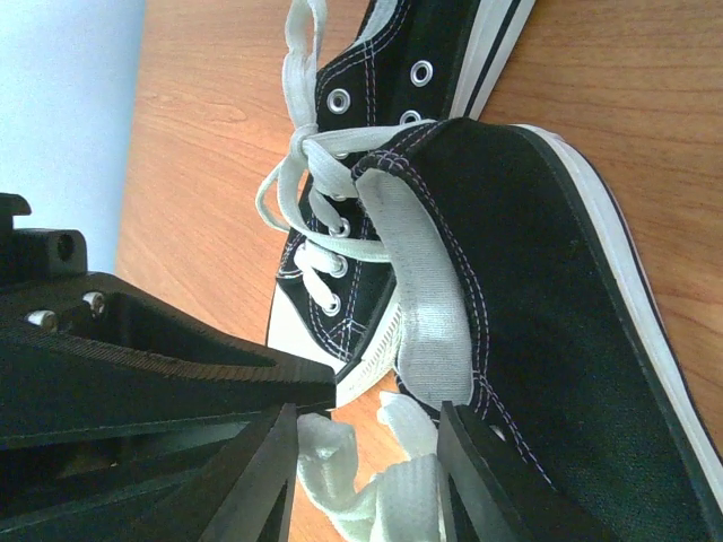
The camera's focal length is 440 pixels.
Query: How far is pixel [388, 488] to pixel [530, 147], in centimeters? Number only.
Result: 10.3
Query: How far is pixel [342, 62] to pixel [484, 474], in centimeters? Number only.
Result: 15.5
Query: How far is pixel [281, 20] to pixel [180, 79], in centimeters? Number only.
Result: 19.6
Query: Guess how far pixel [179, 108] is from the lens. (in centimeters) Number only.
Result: 44.4
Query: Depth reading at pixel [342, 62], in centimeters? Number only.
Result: 17.0
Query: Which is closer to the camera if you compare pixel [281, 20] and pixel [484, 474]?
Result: pixel [484, 474]
